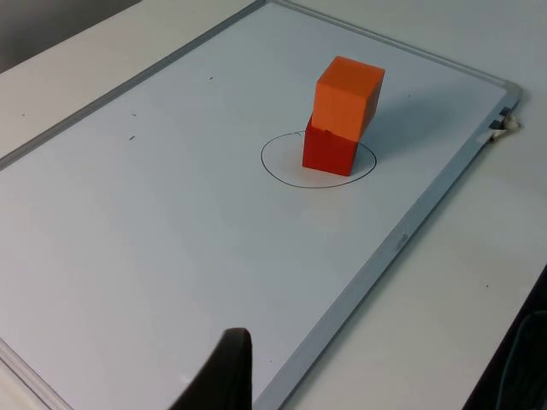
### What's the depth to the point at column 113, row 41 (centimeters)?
Around 73.2 cm.

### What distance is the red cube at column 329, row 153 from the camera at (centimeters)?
Around 51.7 cm.

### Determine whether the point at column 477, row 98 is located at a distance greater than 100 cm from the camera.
No.

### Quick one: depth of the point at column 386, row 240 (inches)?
Around 19.1 in.

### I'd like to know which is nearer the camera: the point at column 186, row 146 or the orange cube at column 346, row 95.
The orange cube at column 346, row 95.

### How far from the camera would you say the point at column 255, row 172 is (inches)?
Around 21.3 in.

